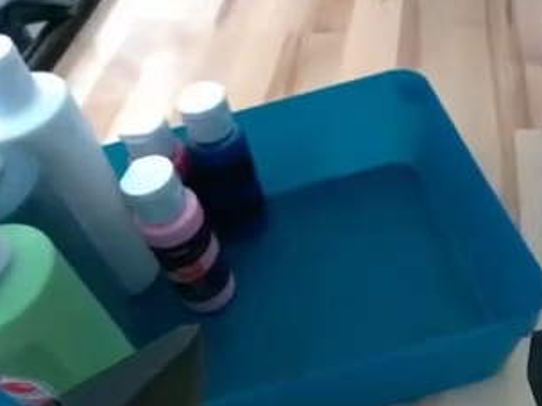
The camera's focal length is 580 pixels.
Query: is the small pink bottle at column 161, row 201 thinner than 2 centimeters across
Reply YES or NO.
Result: NO
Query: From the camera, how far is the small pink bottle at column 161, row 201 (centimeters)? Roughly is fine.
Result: 27
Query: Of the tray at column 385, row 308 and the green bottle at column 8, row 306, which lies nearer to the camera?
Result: green bottle
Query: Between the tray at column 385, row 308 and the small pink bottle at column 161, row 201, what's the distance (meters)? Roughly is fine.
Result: 0.14
